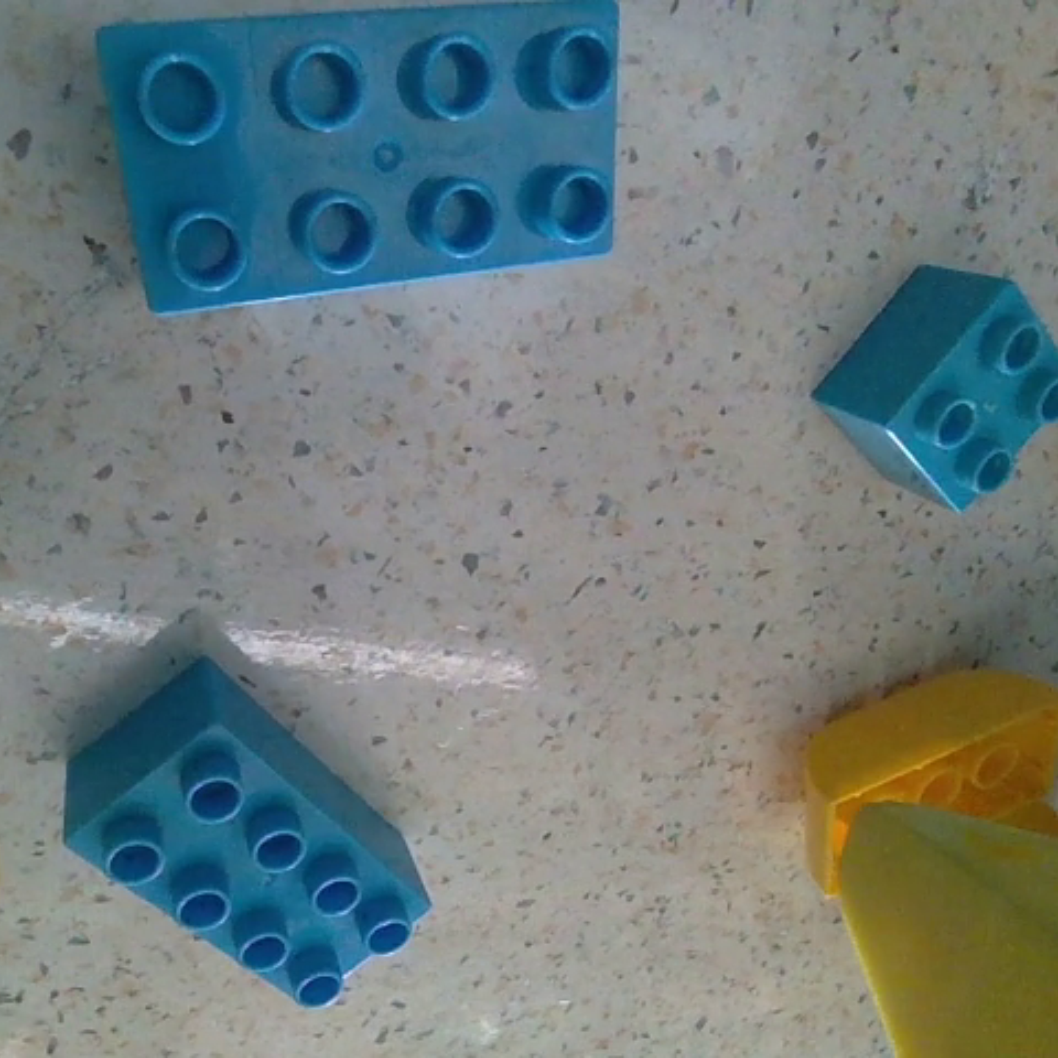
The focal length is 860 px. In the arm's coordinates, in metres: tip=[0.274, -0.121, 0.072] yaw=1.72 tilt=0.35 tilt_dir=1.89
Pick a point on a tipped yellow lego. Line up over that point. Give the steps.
Tipped yellow lego: at (942, 759)
Going straight down, the gripper lands at: (292, 588)
Gap right in the image ≈ 0.140 m
Gap up in the image ≈ -0.056 m
Image right, in the arm's axes = (cos(yaw), sin(yaw)) = (cos(1.72), sin(1.72)) = (-0.149, 0.989)
Image up, in the arm's axes = (-sin(yaw), cos(yaw)) = (-0.989, -0.149)
Move = gap right * image right + gap up * image up = 0.140 * (-0.149, 0.989) + (-0.056) * (-0.989, -0.149) = (0.035, 0.147) m
Target = tip + move = (0.274, -0.121) + (0.035, 0.147) = (0.309, 0.026) m
Length of the move = sqrt(0.035^2 + 0.147^2) = 0.151 m
Lined up before moving (within 0.02 m)? 0.151 >= 0.02, so no
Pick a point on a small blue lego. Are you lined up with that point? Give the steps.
Small blue lego: at (959, 386)
Going straight down, the gripper lands at: (292, 588)
Gap right in the image ≈ 0.115 m
Gap up in the image ≈ 0.031 m
Image right, in the arm's axes = (cos(yaw), sin(yaw)) = (cos(1.72), sin(1.72)) = (-0.149, 0.989)
Image up, in the arm's axes = (-sin(yaw), cos(yaw)) = (-0.989, -0.149)
Move = gap right * image right + gap up * image up = 0.115 * (-0.149, 0.989) + 0.031 * (-0.989, -0.149) = (-0.048, 0.109) m
Target = tip + move = (0.274, -0.121) + (-0.048, 0.109) = (0.226, -0.012) m
Length of the move = sqrt((-0.048)^2 + 0.109^2) = 0.119 m
Lined up (within 0.02 m)? 0.119 >= 0.02, so no
